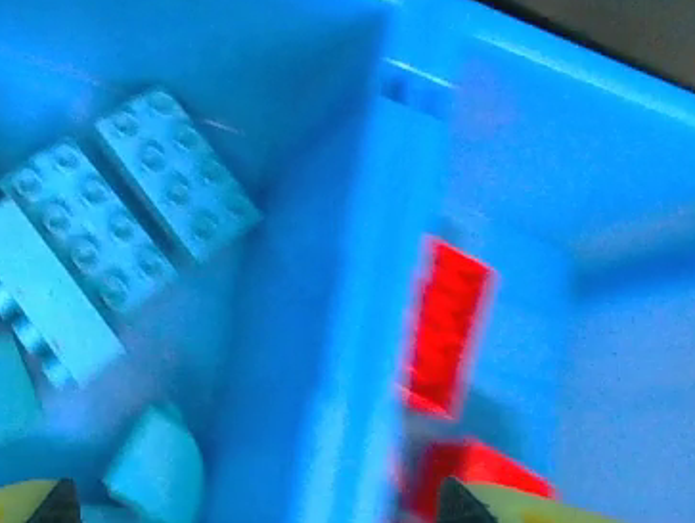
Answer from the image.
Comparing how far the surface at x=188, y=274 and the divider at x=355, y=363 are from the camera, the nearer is the divider at x=355, y=363.
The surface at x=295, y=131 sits 10.8 inches from the camera.
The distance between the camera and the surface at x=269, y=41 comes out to 9.4 inches.
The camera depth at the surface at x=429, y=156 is 8.3 inches.
